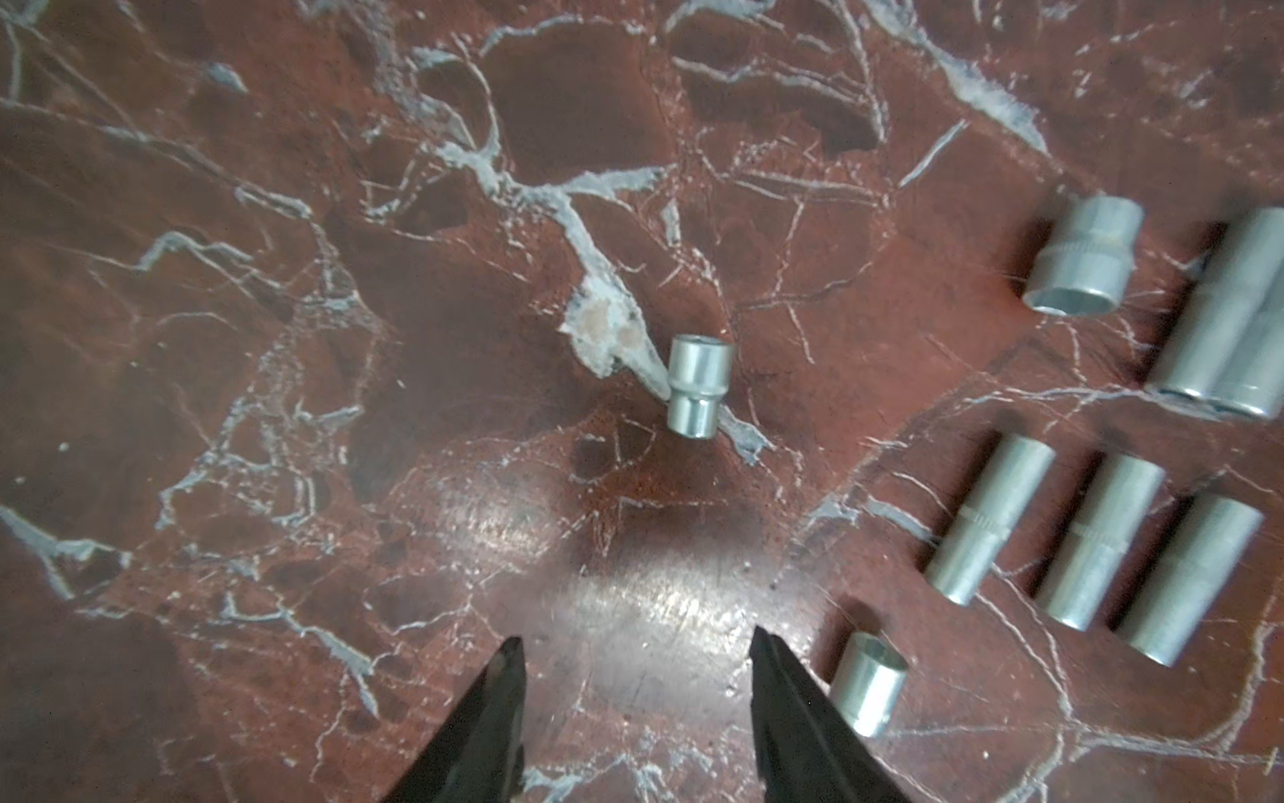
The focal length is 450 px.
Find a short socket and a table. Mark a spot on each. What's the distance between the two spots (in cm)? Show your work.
Short socket: pixel (697, 386), depth ≈ 11.2 cm
Table: pixel (347, 279), depth ≈ 11.9 cm
Gap in the image plane ≈ 9.5 cm
Depth gap = 11.9 - 11.2 = 0.7 cm
Total distance = √(gap in the image plane² + depth gap²) = √(9.5² + 0.7²) = 9.5 cm
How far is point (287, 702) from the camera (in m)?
0.132
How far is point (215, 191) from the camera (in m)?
0.115
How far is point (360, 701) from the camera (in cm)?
13.3
